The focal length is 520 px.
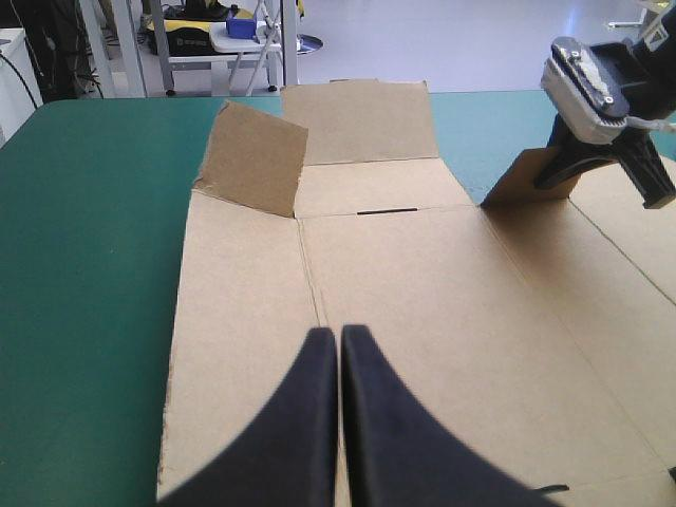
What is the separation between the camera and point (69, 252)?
1.486 feet

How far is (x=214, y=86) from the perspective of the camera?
2648 mm

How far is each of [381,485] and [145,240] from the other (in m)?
0.44

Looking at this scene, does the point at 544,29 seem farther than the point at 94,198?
Yes

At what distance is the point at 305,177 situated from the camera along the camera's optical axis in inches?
22.32

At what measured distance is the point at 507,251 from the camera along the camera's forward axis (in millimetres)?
464

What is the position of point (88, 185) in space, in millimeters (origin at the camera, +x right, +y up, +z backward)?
(-254, 44, -544)

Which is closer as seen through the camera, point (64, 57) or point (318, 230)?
point (318, 230)

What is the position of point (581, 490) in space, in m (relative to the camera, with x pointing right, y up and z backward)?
(0.135, -0.144, -0.288)

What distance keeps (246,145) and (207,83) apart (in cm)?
235.2

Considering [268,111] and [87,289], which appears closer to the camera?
[87,289]

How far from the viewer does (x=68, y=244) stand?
463mm

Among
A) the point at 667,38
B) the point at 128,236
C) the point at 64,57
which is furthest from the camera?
the point at 64,57

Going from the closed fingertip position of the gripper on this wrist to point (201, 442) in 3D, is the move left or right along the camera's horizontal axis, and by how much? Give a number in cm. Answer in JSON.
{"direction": "left", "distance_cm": 7.6}

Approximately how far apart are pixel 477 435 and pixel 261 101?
0.56 metres

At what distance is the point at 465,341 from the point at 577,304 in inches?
4.07

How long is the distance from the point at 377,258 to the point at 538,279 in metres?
0.13

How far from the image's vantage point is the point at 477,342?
1.231 feet

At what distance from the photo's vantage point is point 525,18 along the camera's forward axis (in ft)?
11.96

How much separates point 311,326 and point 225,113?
21.7cm

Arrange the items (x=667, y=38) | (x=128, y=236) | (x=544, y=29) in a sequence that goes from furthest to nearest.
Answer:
(x=544, y=29) → (x=128, y=236) → (x=667, y=38)

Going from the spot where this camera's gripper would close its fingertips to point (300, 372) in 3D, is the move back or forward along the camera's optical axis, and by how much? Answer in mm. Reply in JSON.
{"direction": "back", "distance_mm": 26}

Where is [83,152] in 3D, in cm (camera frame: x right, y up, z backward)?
(-28.6, 8.6, -60.4)

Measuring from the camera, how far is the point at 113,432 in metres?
0.31

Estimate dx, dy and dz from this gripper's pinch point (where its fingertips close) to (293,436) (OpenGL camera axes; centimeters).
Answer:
(-0.7, 0.2, 4.6)

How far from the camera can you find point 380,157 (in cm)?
61.0

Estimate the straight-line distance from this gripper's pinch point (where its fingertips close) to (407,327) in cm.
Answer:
27.4
